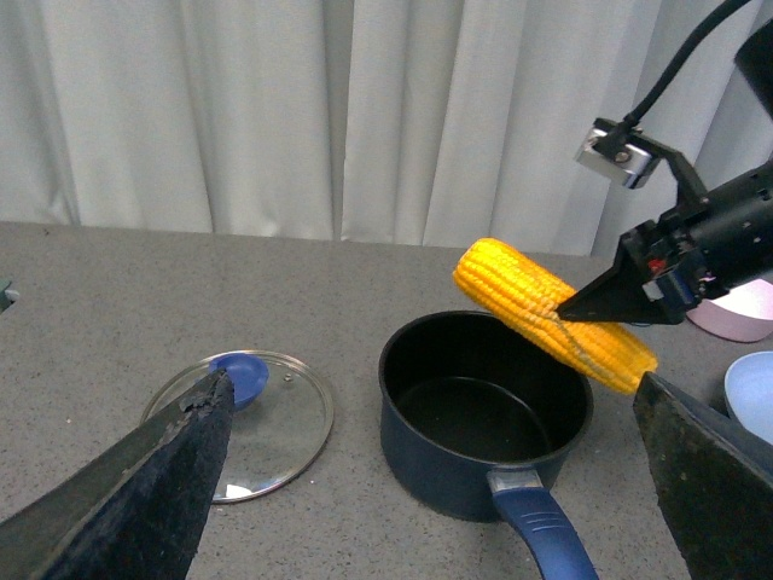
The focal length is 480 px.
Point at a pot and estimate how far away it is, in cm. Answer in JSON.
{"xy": [484, 416], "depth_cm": 45.1}
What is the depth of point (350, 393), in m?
0.475
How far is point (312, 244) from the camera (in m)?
0.720
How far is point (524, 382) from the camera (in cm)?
45.2
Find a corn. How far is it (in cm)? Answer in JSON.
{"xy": [495, 274], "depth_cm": 33.7}
